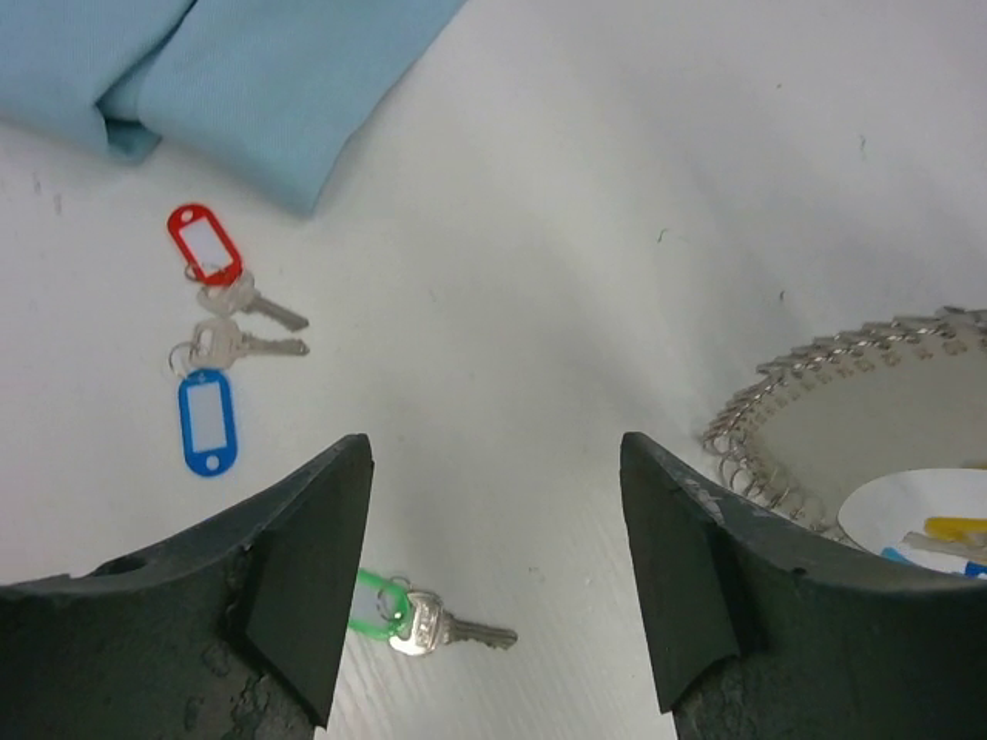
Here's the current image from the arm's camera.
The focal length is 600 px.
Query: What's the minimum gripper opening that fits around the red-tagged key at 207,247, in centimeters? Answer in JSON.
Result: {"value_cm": 2.2}
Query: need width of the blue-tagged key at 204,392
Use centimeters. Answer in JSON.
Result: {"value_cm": 2.2}
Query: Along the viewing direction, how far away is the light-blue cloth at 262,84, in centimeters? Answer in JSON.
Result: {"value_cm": 27.2}
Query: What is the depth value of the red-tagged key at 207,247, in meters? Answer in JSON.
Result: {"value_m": 0.285}
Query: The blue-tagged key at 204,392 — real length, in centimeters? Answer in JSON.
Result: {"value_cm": 4.7}
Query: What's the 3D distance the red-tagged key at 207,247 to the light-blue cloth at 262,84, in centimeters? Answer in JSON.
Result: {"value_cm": 8.0}
